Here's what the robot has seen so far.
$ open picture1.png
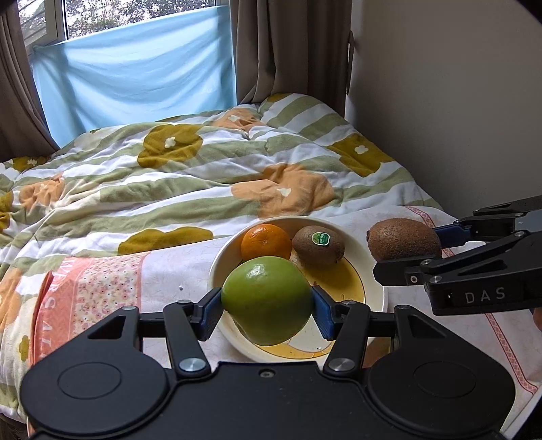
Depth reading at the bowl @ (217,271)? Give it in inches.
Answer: 10.9
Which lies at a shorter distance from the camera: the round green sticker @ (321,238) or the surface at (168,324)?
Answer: surface at (168,324)
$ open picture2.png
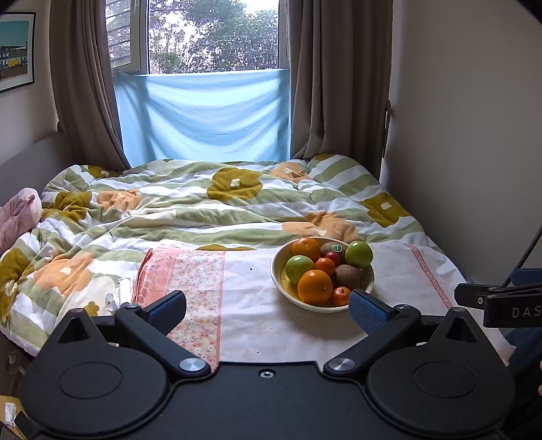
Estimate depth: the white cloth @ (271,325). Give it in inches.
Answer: 15.9
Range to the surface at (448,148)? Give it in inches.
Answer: 35.1
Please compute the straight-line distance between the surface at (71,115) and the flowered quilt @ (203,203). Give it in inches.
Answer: 46.6
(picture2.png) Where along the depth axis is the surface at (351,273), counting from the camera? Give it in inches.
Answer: 17.3
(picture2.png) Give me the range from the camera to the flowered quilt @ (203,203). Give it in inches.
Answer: 41.8
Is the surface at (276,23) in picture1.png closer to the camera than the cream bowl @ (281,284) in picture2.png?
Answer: No
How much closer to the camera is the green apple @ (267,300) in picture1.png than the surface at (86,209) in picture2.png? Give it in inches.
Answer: 32.2
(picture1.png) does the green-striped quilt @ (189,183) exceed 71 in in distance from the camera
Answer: No
